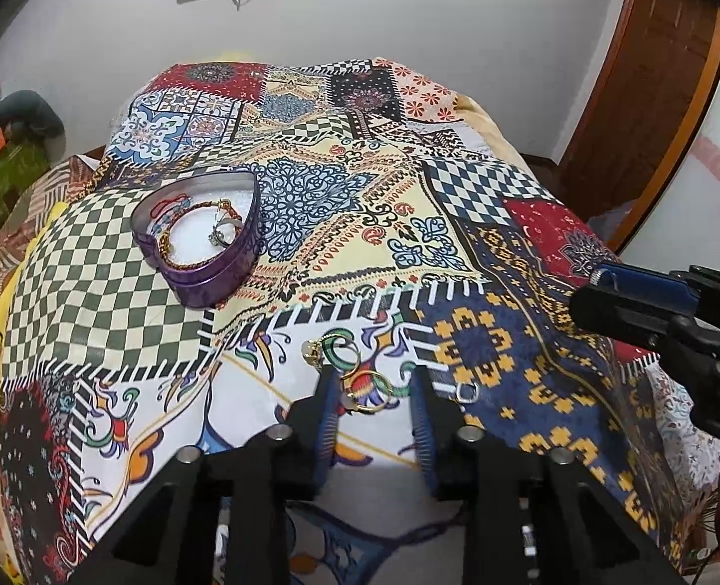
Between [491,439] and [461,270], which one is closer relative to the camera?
[491,439]

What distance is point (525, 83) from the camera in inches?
50.14

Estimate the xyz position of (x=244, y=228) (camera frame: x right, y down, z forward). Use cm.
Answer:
(-7.3, -4.0, 18.0)

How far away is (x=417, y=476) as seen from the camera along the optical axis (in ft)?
0.300

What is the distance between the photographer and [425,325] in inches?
5.62

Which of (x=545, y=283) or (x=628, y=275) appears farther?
(x=545, y=283)

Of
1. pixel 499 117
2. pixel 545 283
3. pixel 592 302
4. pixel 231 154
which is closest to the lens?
pixel 592 302

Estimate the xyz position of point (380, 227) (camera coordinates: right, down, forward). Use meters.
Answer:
(0.012, -0.040, 0.185)

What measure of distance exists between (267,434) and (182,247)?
0.492 ft

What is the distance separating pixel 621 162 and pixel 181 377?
2.085 meters

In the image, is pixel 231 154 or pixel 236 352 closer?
pixel 236 352

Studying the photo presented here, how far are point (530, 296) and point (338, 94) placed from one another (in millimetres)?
592

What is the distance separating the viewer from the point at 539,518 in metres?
0.048

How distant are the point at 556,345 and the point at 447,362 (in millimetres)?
69

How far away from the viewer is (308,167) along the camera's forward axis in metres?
0.258

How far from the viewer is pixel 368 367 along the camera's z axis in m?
0.128

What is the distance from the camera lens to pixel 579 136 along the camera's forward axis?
4.674ft

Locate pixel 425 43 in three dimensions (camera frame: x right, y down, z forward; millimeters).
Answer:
(283, -1169, 1062)

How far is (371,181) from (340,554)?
0.233 metres

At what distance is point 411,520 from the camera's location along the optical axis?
0.258 feet

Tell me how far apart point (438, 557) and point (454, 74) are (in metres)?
1.719

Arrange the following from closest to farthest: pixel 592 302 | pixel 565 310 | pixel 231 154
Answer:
pixel 592 302
pixel 565 310
pixel 231 154

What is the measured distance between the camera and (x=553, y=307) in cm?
17.1
